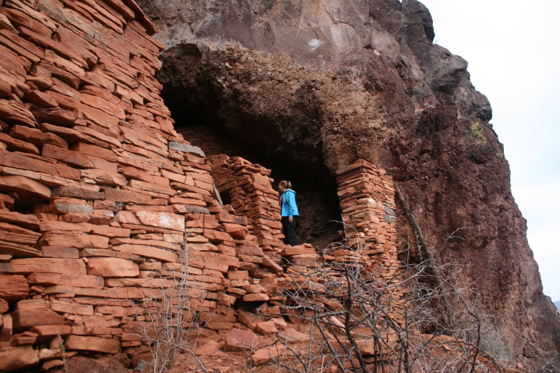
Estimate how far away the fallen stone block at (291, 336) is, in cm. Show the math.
Edges: (283, 331), (307, 340)
Real size ≈ 23.9 cm
Size in the image = √((307 - 283)² + (340 - 331)²) = 26 px
Focal length ≈ 370 px
Depth = focal length × real size / size in the image = 370 × 23.9 / 26 = 340.1 cm
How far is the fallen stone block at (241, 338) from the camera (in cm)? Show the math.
Edges: (225, 340), (258, 341)
Real size ≈ 27.3 cm
Size in the image = √((258 - 225)² + (341 - 340)²) = 33 px
Depth = focal length × real size / size in the image = 370 × 27.3 / 33 = 306.1 cm
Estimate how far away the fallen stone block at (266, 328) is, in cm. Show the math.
Edges: (255, 329), (275, 327)
Real size ≈ 19.2 cm
Size in the image = √((275 - 255)² + (329 - 327)²) = 20 px
Depth = focal length × real size / size in the image = 370 × 19.2 / 20 = 355.2 cm
